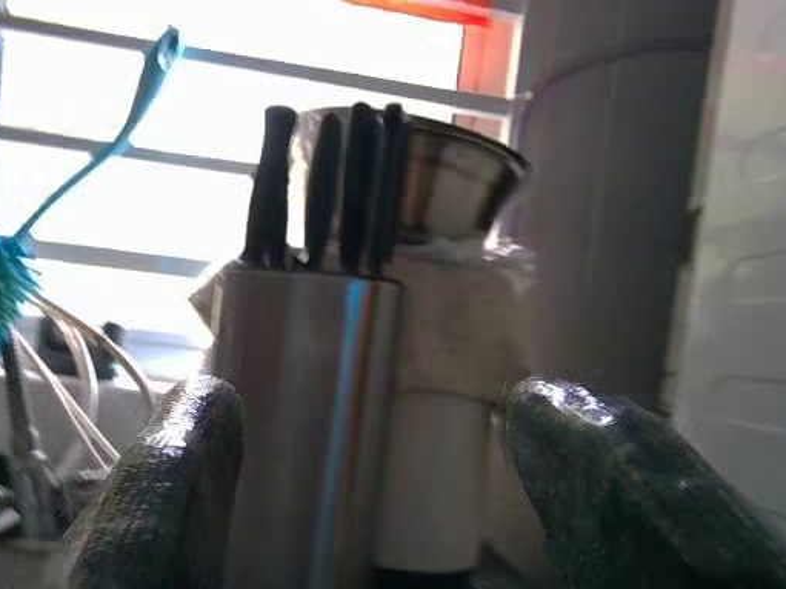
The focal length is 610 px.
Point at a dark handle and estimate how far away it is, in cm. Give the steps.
Pixel: (269, 191)
Edges: (262, 264), (282, 107)
Span in pixels = √((282 − 262)² + (264 − 107)²) = 158 px
True span ≈ 9.2 cm
Distance = focal length × true span / span in pixels = 610 × 9.2 / 158 = 35.5 cm
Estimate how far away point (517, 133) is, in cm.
62.3
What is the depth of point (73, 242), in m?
0.592
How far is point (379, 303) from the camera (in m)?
0.336
